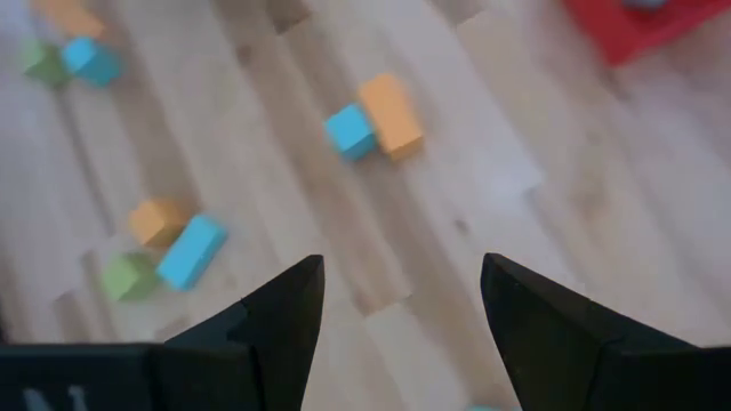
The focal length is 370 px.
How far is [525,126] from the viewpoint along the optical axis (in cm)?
28.8

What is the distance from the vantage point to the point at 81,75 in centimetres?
35.1

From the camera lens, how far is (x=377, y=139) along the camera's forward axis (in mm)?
298

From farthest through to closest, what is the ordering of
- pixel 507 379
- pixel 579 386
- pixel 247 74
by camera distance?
pixel 247 74
pixel 507 379
pixel 579 386

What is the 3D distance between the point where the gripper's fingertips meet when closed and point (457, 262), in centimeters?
18.4

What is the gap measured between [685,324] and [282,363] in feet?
0.97

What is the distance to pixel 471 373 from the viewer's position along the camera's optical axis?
0.27 m

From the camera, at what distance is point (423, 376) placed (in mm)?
276

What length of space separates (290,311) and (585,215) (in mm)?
263

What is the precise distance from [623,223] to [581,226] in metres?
0.03

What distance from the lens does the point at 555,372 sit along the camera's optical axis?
0.230 feet

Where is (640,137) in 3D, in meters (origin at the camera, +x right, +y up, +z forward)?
(0.200, 0.053, 0.271)

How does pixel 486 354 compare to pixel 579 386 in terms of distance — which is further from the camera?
pixel 486 354

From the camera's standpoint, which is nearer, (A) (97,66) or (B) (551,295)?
(B) (551,295)

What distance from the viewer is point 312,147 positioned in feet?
1.05

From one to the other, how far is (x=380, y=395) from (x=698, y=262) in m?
0.24

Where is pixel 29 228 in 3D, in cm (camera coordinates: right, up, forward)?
(-34.0, -1.9, 36.3)

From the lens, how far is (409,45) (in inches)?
12.45

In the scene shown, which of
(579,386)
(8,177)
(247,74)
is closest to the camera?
(579,386)

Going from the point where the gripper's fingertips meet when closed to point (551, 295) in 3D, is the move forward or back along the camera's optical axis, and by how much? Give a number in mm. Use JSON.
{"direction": "back", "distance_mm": 33}

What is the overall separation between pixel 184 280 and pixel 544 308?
0.998 ft

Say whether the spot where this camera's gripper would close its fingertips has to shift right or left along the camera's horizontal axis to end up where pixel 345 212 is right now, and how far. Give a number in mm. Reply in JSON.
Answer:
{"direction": "left", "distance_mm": 32}

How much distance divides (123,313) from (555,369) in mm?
372

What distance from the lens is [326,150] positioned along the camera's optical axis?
1.040 ft

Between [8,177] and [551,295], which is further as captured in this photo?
[8,177]

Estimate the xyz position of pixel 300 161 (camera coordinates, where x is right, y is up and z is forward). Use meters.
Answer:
(-0.061, 0.041, 0.320)

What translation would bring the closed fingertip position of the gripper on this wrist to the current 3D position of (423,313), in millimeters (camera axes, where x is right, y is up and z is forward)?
(29, -61, 173)
